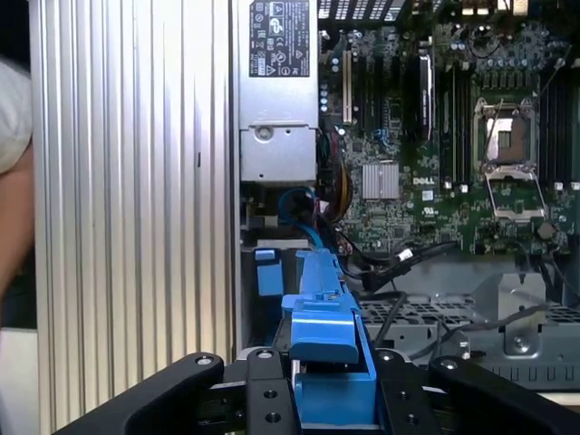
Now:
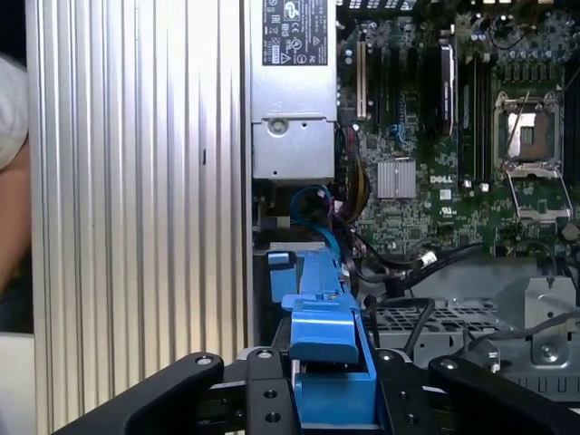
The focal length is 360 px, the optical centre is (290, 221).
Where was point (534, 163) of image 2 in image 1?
[511, 166]
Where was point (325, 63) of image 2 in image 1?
[307, 75]
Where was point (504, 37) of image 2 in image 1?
[483, 46]
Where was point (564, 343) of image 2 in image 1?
[534, 334]
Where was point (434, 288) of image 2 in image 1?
[417, 284]
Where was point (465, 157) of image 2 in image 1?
[445, 160]
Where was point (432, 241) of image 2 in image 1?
[415, 240]
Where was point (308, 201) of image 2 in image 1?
[296, 202]
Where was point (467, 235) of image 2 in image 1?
[448, 234]
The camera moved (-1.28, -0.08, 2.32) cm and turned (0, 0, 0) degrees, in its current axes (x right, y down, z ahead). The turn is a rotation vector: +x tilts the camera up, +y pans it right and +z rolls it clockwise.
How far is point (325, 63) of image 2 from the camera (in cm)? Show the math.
In image 1: (307, 75)
Lens distortion: small
With the camera's turn undone = (307, 75) rotated by (0, 0, 0) degrees = (307, 75)
Parallax in x = 307 − 325 = -18 px
Pixels from centre = 307 − 290 = 17 px
Depth = (focal length × move right − pixels from centre × move ahead) / parallax = (360 × (-1.28) − 17 × 2.32) / (-18) = (-460.8 − 39.44) / (-18) = -500.24 / (-18) = 27.8 cm
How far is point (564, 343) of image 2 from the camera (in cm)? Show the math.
In image 1: (534, 334)
Lens distortion: small
With the camera's turn undone = (534, 334) rotated by (0, 0, 0) degrees = (534, 334)
Parallax in x = 534 − 564 = -30 px
Pixels from centre = 534 − 290 = 244 px
Depth = (focal length × move right − pixels from centre × move ahead) / parallax = (360 × (-1.28) − 244 × 2.32) / (-30) = (-460.8 − 566.08) / (-30) = -1026.88 / (-30) = 34.2 cm
